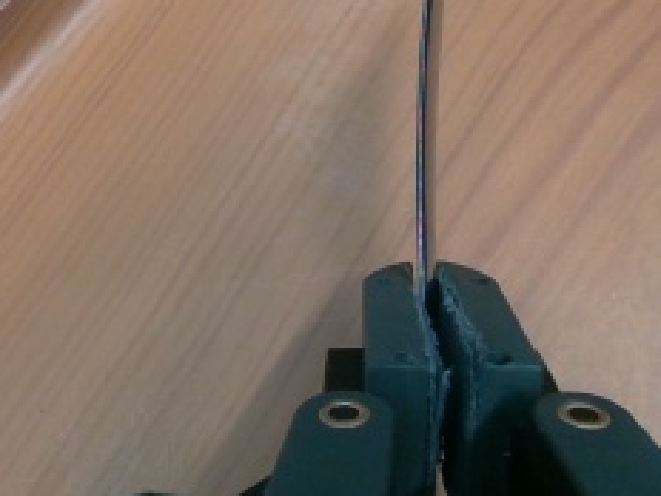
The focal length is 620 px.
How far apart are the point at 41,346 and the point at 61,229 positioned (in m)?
0.025

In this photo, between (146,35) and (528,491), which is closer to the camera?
(528,491)

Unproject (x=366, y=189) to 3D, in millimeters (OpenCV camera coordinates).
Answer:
(8, -12, 133)

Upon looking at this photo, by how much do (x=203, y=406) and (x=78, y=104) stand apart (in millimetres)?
75

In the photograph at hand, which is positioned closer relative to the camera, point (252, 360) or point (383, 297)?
point (383, 297)

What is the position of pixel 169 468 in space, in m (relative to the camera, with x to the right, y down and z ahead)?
(-0.029, 0.041, 0.114)

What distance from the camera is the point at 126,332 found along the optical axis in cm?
12.4

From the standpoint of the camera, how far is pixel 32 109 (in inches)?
5.68

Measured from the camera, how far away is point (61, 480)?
0.114m

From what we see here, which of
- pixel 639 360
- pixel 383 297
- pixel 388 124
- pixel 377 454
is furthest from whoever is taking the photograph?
pixel 388 124

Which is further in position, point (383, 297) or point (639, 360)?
point (639, 360)

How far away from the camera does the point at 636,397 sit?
11.4cm

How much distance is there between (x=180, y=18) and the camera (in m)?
0.153

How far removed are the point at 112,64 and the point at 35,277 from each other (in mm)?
53

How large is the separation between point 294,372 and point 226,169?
4.7cm

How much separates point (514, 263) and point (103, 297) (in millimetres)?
83

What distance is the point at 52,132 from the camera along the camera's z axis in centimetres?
14.2

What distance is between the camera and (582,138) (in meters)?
0.136

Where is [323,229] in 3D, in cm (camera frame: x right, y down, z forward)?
(-0.1, -0.4, 13.0)

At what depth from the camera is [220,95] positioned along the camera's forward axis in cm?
14.4

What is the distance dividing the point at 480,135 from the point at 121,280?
8.3cm

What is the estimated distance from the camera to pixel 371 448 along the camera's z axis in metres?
0.062

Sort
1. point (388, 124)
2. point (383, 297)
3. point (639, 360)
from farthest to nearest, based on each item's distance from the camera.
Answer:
1. point (388, 124)
2. point (639, 360)
3. point (383, 297)
